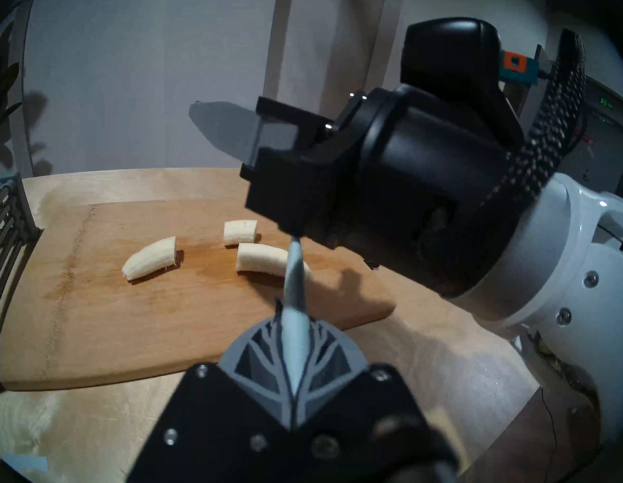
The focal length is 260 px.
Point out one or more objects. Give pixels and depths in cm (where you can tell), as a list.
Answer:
- board (112,335): 17.2 cm
- pale blue-grey knife (294,280)

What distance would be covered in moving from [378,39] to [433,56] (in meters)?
1.98

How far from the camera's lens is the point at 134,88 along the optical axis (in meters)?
1.15

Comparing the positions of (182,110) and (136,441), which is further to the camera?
(182,110)

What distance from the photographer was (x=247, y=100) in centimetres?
131.4

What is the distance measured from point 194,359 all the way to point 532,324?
0.21 m

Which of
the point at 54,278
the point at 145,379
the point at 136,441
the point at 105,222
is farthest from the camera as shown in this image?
the point at 105,222

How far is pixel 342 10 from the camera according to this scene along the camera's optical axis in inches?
55.02

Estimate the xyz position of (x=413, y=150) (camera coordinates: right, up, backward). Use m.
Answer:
(0.039, 0.035, -0.096)

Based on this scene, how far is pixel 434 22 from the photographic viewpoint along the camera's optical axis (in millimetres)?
92

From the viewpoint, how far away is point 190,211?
337mm

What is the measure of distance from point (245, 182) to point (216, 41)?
107.7 centimetres

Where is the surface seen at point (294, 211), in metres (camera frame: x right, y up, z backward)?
(-0.005, 0.008, -0.069)

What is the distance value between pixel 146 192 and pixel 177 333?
1.004 feet

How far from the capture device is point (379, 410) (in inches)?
2.41

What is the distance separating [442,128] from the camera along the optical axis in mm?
99

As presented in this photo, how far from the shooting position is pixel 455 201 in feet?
0.31
